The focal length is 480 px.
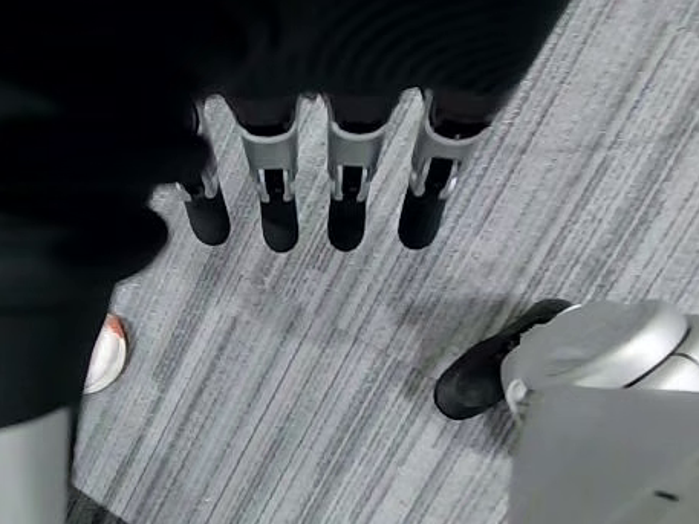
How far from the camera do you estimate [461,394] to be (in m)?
0.522

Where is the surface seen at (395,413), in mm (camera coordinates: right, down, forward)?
(55, 181, 569)

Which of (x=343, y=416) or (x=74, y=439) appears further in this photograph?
(x=343, y=416)

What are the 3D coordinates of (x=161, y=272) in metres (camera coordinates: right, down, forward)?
(-0.241, 0.013, 0.599)

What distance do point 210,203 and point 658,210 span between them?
0.546 metres

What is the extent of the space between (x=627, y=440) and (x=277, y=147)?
0.580 ft

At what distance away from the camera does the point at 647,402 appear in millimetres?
211

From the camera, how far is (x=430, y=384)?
1.864 feet

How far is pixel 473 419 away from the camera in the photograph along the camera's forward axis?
1.841 ft

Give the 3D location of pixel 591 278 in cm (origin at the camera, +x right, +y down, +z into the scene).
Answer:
(25.9, 2.2, 56.5)

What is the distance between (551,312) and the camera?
22.12 inches

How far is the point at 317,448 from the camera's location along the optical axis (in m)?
0.572

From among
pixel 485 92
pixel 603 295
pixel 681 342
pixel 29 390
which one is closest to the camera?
pixel 29 390

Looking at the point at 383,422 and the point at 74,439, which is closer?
the point at 74,439

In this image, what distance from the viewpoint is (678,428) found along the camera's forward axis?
0.605 ft

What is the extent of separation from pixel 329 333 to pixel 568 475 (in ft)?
1.275

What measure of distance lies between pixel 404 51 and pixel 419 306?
0.512 m

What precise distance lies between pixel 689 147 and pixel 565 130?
0.399 ft

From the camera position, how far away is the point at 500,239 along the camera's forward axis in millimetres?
575

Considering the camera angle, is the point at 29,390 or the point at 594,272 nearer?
the point at 29,390

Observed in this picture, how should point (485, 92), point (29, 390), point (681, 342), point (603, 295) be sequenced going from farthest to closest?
1. point (603, 295)
2. point (681, 342)
3. point (485, 92)
4. point (29, 390)

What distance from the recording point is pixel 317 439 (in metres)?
0.572

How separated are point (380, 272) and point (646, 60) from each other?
1.142 ft
